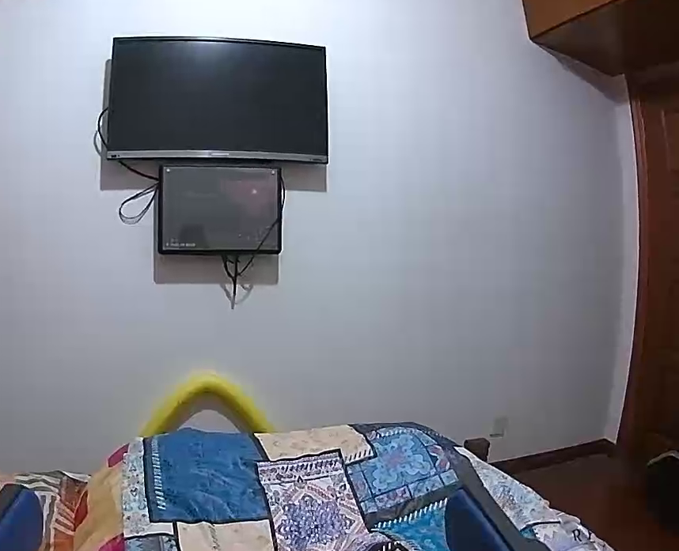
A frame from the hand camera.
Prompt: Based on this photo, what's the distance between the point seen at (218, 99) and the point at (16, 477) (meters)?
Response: 1.25

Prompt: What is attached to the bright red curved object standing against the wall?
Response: The curved object against the wall is yellow rather than red, and nothing is visibly attached to it.

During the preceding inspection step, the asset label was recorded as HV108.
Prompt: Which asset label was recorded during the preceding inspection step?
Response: The recorded asset label was HV108.

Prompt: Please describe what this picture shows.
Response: The picture shows a room with a bed under a multicoloured patchwork cover, a pale wall bearing two dark rectangular panels with loose cables, a yellow curved object behind the bed, and brown woodwork at the right.

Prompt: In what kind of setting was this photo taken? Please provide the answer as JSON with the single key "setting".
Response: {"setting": "bedroom"}

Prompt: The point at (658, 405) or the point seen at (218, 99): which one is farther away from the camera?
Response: point at (658, 405)

